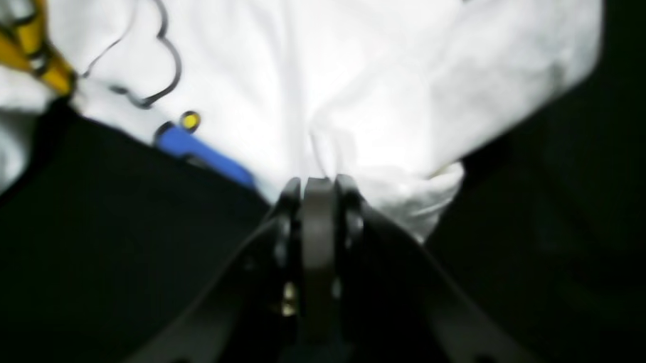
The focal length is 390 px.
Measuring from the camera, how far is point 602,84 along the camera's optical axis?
18.2 cm

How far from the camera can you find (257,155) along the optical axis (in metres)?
0.17

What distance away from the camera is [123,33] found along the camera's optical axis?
0.18 m

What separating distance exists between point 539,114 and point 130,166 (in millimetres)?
199

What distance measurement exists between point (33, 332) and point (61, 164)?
0.09 meters

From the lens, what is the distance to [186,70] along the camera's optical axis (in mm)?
175

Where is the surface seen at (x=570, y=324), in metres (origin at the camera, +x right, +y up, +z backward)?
(0.113, -0.065, -0.172)

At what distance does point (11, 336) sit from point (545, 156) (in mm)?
279

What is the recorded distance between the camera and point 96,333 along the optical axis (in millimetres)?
190

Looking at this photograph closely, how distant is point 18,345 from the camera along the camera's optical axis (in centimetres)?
19.5

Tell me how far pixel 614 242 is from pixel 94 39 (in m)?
0.25

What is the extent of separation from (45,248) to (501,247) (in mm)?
225

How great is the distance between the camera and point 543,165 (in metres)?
0.18

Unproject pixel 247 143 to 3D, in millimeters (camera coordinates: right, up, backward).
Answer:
(-32, 16, -169)

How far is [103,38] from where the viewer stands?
0.590ft

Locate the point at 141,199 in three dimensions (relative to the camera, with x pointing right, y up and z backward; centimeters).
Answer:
(-9.0, -0.9, -19.4)

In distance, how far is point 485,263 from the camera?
0.18m

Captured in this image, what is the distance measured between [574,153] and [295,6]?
14.2 centimetres
